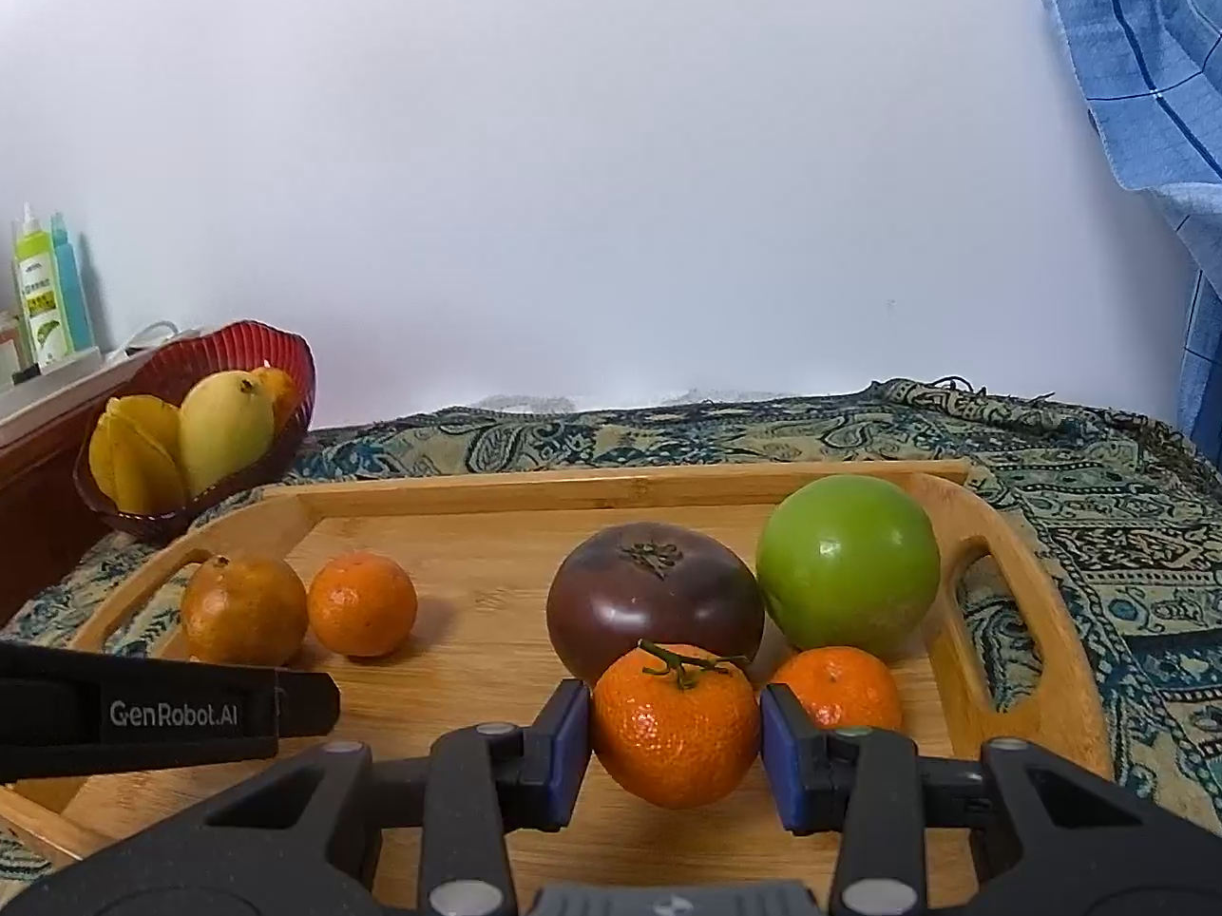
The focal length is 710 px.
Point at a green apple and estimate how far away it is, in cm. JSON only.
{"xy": [849, 566], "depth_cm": 20.0}
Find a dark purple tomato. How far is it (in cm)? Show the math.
Location: (654, 600)
Endpoints: (546, 614), (758, 584)
Size in pixels = √((758 − 546)² + (614 − 584)²) = 214 px
True size ≈ 6.3 cm
Depth = focal length × true size ÷ size in pixels = 710 × 6.3 ÷ 214 = 20.9 cm
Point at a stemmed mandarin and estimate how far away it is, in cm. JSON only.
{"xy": [676, 723], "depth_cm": 12.8}
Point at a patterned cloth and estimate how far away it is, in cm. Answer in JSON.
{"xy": [1208, 642], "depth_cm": 21.7}
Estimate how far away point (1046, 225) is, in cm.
52.1
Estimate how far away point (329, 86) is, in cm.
51.3
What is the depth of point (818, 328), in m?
0.588
